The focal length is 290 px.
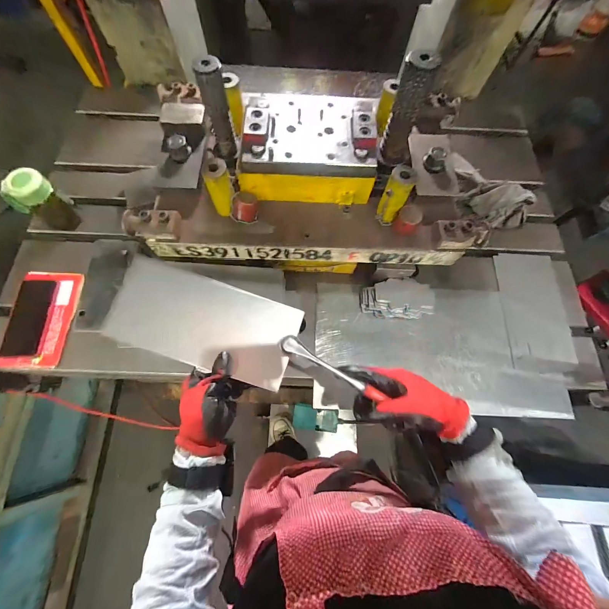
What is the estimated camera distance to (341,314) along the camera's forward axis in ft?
2.007

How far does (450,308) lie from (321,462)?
0.398 meters

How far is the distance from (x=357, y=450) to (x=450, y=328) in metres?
0.896

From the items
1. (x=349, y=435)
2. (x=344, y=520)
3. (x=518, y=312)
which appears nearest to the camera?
(x=344, y=520)

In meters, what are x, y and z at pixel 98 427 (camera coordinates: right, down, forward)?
(-0.954, 0.572, 1.321)

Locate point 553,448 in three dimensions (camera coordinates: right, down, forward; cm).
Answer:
(120.6, 69.7, 138.9)

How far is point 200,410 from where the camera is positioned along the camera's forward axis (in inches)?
13.94

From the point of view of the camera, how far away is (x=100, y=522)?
1312mm

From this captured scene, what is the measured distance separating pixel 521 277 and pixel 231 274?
2.107 feet

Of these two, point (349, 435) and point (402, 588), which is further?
point (349, 435)

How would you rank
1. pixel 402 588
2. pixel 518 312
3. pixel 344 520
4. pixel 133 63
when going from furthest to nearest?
pixel 133 63 > pixel 518 312 > pixel 344 520 > pixel 402 588

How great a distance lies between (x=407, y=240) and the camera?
556 mm

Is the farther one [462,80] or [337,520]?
[462,80]

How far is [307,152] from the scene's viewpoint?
480 mm

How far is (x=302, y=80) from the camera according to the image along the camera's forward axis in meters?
1.184

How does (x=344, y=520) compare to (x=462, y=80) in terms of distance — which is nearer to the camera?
(x=344, y=520)

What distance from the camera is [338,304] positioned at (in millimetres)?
618

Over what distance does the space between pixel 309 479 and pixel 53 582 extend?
1.429 meters

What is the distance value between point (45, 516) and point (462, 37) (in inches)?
81.45

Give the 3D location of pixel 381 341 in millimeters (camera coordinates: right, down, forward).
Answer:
(155, 75, 579)

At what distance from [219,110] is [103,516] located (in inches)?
68.84

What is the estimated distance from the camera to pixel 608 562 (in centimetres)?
103.4

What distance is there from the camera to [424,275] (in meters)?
0.644
